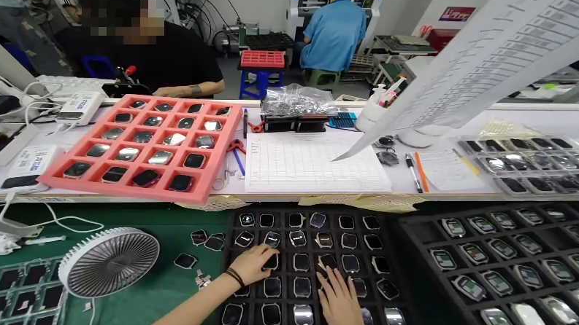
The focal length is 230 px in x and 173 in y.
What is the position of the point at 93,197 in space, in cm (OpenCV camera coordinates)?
(-38.9, 9.1, 42.2)

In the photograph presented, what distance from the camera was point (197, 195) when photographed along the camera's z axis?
0.40 metres

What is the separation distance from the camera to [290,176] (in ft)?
1.61

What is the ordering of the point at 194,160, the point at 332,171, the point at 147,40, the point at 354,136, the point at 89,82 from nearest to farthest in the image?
the point at 194,160 < the point at 332,171 < the point at 354,136 < the point at 147,40 < the point at 89,82

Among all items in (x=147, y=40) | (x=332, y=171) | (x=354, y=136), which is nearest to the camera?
(x=332, y=171)

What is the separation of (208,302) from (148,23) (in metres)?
1.14

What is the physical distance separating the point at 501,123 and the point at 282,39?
2143 millimetres

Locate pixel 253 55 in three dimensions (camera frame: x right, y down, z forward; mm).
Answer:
(-316, -1205, 2030)

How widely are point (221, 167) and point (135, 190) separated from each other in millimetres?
172

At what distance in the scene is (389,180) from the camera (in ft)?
1.69

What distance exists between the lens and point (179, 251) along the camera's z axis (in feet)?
1.90

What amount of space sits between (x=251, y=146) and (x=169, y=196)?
234 mm

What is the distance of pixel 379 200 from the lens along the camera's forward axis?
52.1cm

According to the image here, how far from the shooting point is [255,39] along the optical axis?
2231 mm

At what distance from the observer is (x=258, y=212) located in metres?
0.65

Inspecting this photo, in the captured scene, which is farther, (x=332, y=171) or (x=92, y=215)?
(x=92, y=215)

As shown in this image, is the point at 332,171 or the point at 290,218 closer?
the point at 332,171

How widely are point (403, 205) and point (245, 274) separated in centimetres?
39.9

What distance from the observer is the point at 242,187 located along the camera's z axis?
0.46 m

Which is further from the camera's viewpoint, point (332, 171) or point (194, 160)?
point (332, 171)

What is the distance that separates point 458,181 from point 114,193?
701mm

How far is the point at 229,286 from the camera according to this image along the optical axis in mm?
400

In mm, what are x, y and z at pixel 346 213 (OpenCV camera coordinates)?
(163, 196, 683)
